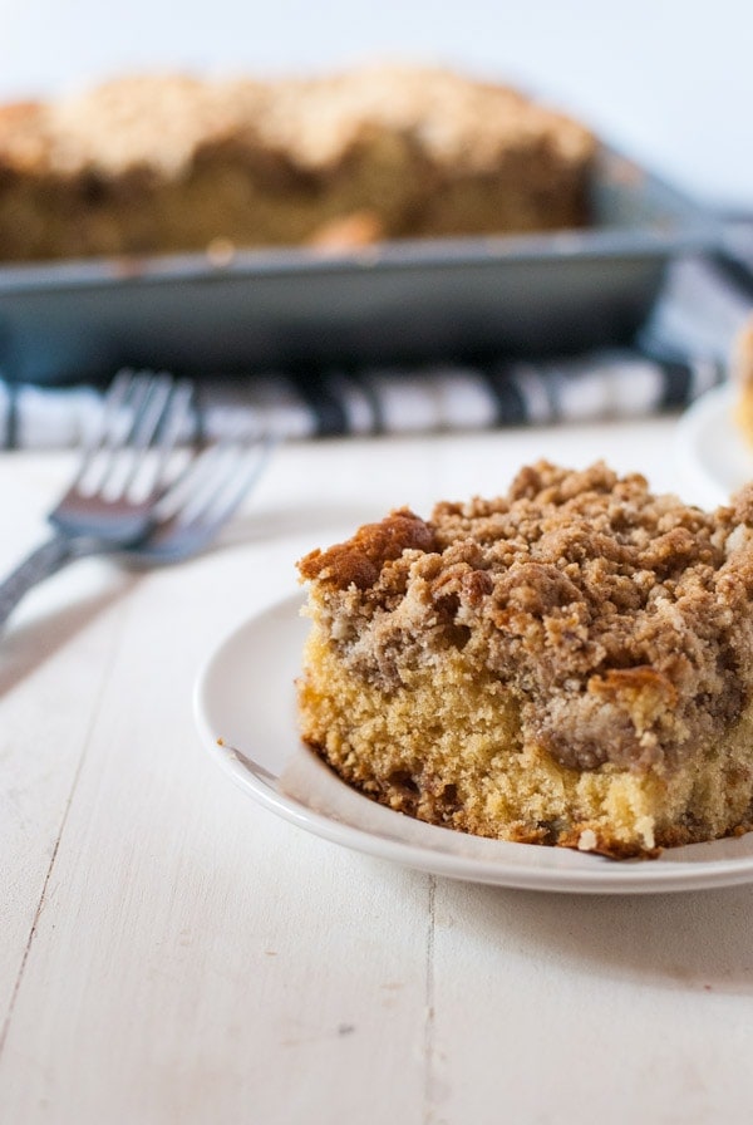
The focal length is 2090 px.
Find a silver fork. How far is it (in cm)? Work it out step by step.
Location: (202, 500)
Opposite edges: (141, 564), (264, 435)
Span in the image = √((264 − 141)² + (564 − 435)²) = 178 px
Actual span ≈ 5.3 cm
Distance from the camera = focal length × actual span / span in the image = 2090 × 5.3 / 178 = 62.2 cm
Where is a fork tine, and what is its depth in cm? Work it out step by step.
Location: (160, 427)
Opposite edges: (126, 489), (182, 379)
Span in the image = √((182 − 126)² + (489 − 379)²) = 123 px
Actual span ≈ 3.7 cm
Distance from the camera = focal length × actual span / span in the image = 2090 × 3.7 / 123 = 62.9 cm
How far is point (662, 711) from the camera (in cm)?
42.6
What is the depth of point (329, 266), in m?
0.689
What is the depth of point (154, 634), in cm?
55.1
